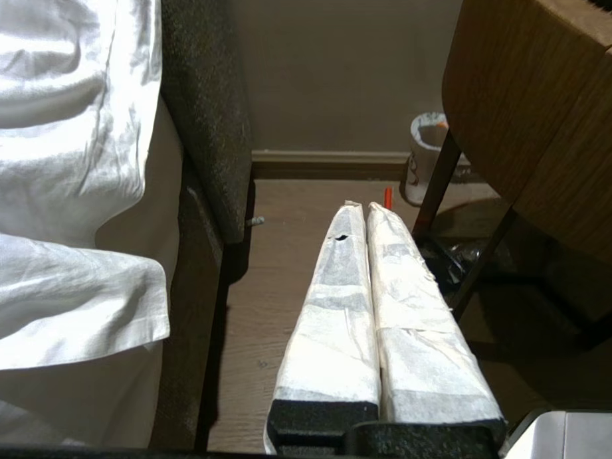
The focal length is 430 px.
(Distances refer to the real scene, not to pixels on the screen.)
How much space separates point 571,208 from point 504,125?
0.278 feet

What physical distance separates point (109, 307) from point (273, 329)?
1.857 feet

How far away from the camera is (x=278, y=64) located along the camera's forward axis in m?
0.745

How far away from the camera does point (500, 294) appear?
2.601 ft

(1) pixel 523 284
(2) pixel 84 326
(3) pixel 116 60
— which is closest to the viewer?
(2) pixel 84 326

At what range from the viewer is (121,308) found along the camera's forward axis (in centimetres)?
24.6

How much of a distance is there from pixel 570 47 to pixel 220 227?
541mm

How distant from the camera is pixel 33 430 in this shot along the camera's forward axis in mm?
252

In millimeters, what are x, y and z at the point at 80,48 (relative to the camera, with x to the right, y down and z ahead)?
(-156, -125, 305)

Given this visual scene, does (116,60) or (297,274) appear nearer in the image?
(116,60)

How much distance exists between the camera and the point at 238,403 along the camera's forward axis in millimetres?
722

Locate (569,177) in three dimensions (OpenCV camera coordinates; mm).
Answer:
(199, -39, 314)

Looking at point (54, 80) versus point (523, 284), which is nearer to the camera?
point (54, 80)

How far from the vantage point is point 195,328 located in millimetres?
578

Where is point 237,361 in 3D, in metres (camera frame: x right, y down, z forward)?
(-0.119, 0.234, 0.761)

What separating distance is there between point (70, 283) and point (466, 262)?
72.6 centimetres

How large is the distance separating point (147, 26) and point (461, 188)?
0.767 m

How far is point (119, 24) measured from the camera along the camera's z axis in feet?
1.058

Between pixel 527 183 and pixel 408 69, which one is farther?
pixel 408 69

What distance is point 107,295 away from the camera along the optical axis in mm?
242

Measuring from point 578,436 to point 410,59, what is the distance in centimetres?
60.1

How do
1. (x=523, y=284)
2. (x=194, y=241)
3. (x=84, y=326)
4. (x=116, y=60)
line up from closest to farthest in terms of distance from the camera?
1. (x=84, y=326)
2. (x=116, y=60)
3. (x=194, y=241)
4. (x=523, y=284)

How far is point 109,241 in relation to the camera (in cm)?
32.4
